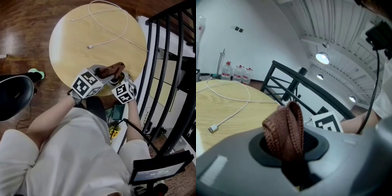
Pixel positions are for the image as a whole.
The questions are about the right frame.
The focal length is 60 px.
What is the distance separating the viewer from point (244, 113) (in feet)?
0.548

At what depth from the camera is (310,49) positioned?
8.628 feet

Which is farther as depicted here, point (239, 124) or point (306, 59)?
point (306, 59)

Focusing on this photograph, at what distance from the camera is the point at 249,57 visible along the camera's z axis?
1.066 m

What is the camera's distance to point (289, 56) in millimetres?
2149

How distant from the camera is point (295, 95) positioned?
60.2cm

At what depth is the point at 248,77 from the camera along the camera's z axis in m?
1.285

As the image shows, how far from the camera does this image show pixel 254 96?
0.279 metres

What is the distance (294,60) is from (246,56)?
219.7 centimetres

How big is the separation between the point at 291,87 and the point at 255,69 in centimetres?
127.7

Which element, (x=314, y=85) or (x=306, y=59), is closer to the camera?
(x=314, y=85)

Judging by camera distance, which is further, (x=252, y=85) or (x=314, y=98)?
(x=314, y=98)

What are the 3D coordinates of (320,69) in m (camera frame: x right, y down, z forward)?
(2.174, -2.208, 4.211)

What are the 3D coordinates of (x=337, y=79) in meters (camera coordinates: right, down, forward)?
(3.299, -1.325, 3.844)

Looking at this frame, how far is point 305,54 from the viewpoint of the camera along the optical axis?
283.3cm

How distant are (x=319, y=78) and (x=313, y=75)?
546 millimetres

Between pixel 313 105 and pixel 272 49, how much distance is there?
158.93 inches
